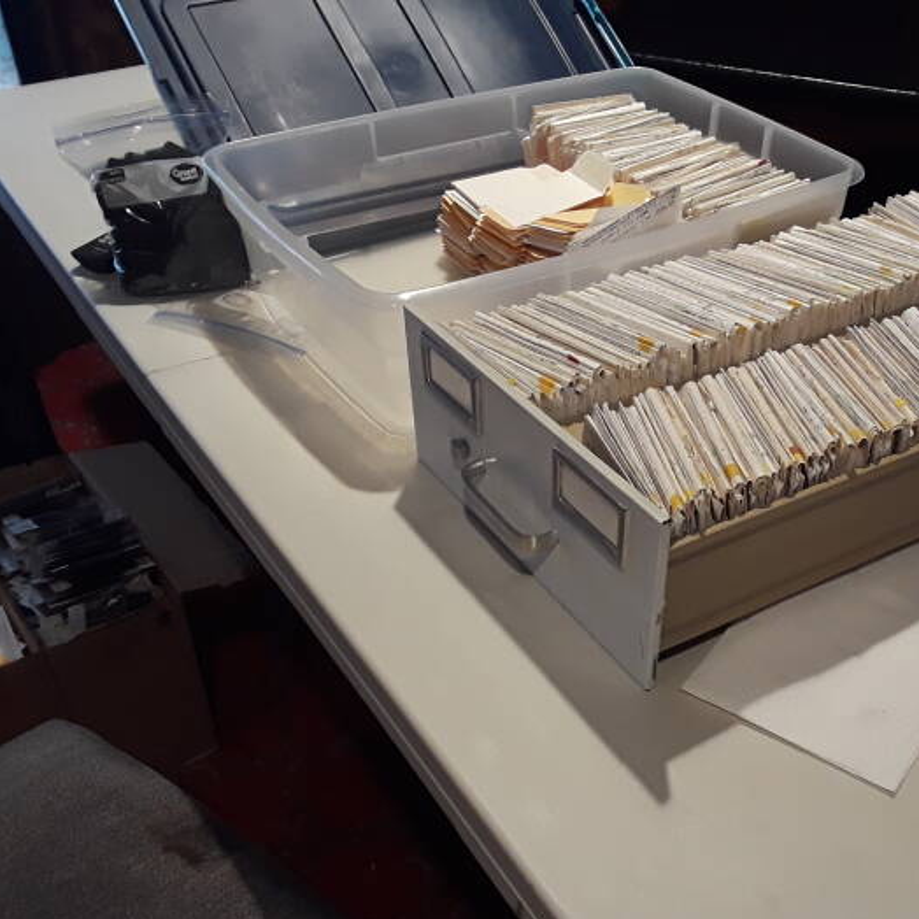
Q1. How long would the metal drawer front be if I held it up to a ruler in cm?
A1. A ruler laid along the metal drawer front would read about 28.9 centimeters.

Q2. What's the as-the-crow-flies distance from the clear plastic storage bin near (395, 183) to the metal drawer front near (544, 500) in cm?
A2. In the real scene, the clear plastic storage bin near (395, 183) and the metal drawer front near (544, 500) are separated by 60.8 centimeters, point to point.

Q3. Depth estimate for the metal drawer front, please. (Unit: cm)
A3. The depth of the metal drawer front is 102.1 centimeters.

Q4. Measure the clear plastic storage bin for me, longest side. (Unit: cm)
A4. The physical length of the clear plastic storage bin comes to roughly 60.5 centimeters.

